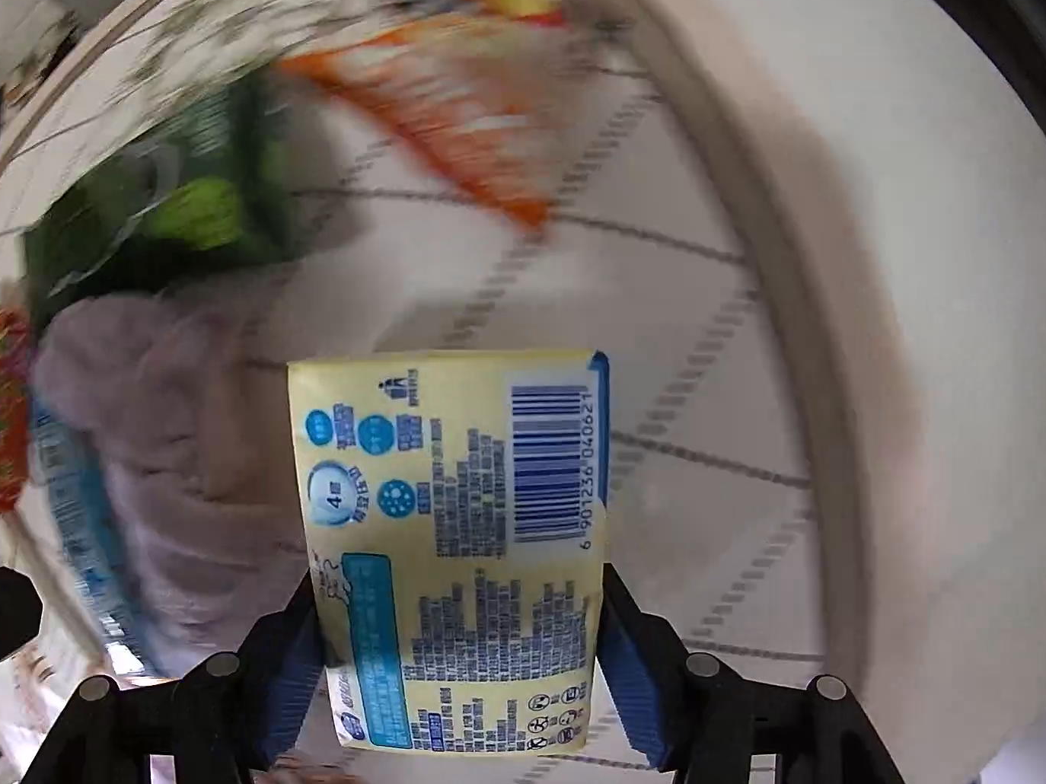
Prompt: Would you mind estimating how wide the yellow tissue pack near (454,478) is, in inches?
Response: About 2.3 inches

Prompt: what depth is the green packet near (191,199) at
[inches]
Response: About 4.6 inches

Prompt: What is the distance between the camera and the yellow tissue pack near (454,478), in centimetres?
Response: About 8.4 centimetres

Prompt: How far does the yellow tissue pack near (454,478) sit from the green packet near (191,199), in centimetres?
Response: About 12.5 centimetres

